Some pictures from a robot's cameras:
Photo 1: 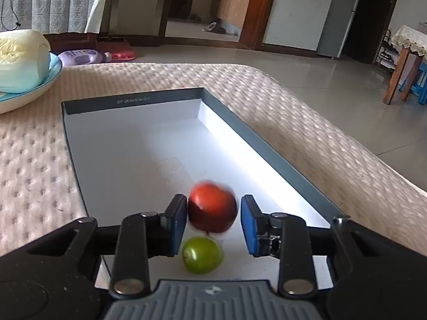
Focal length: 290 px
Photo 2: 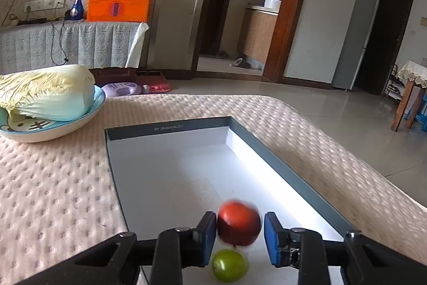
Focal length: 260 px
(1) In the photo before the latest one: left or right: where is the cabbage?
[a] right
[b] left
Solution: b
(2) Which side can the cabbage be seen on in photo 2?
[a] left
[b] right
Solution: a
